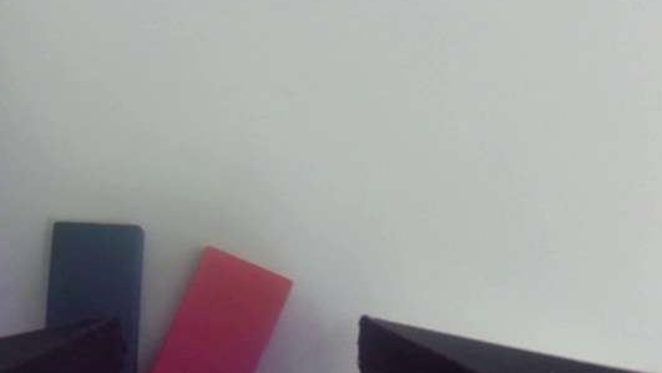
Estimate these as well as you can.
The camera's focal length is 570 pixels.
The real-world distance between the spot at pixel x=562, y=273 and the dark brick at x=94, y=273 is approximately 117 millimeters.
From the camera's viewpoint, the closer of the dark brick at x=94, y=273 and the spot at pixel x=541, y=233 is the dark brick at x=94, y=273.
From the red brick at x=212, y=348 to the spot at pixel x=137, y=92 it is 66 millimeters.
Comparing the spot at pixel x=562, y=273 and the red brick at x=212, y=348, the smaller distance from the camera belongs to the red brick at x=212, y=348.
The spot at pixel x=302, y=253 appears at a camera distance of 133 millimeters.
The image puts the spot at pixel x=75, y=242 at a depth of 120 millimeters.
Measured from the camera, the spot at pixel x=252, y=172 is 137 millimeters away.
